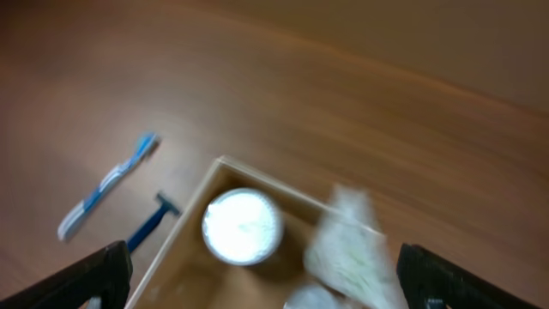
quick check: the blue-and-white toothbrush or the round white-lidded jar located at (243, 224) closer to cam? Answer in a sentence.

Of the round white-lidded jar located at (243, 224) and the blue-and-white toothbrush, the one nearer the lens is the round white-lidded jar.

Please check if the round white-lidded jar located at (243, 224)'s width goes beyond 2 in. True or false?

True.

